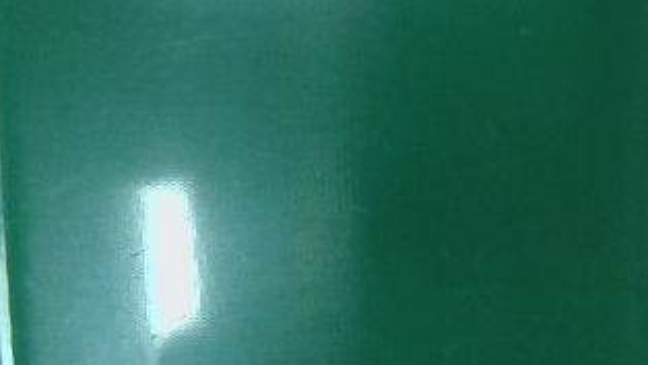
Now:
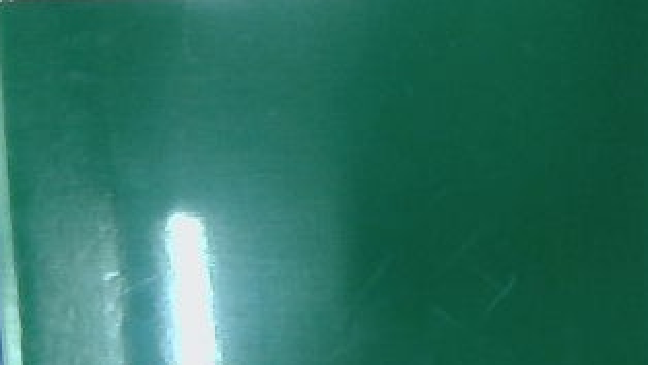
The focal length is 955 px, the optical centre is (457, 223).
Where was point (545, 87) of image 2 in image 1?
[508, 75]
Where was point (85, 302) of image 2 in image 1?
[76, 272]
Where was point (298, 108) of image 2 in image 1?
[274, 91]
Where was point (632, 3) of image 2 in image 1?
out of view
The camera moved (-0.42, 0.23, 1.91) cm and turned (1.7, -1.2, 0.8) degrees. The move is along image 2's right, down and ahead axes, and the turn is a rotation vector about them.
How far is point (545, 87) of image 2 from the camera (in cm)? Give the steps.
Same point in image 1: (508, 75)
Lens distortion: small
Without the rotation = (508, 75) rotated by (-1.7, 1.2, -0.8) degrees = (526, 103)
Shift in x = 526 - 545 = -19 px
Pixels from centre = 526 - 457 = 69 px
Depth = (focal length × move right - pixels from centre × move ahead) / shift = (955 × (-0.42) - 69 × 1.91) / (-19) = (-401.1 - 131.79) / (-19) = -532.89 / (-19) = 28.0 cm
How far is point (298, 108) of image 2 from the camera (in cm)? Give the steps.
Same point in image 1: (274, 91)
Lens distortion: small
Without the rotation = (274, 91) rotated by (-1.7, 1.2, -0.8) degrees = (294, 123)
Shift in y = 123 - 108 = 15 px
Pixels from centre = 123 - 223 = -100 px
Depth = (focal length × move down - pixels from centre × move ahead) / shift = (955 × 0.23 - (-100) × 1.91) / 15 = (219.65 - (-191)) / 15 = 410.65 / 15 = 27.4 cm
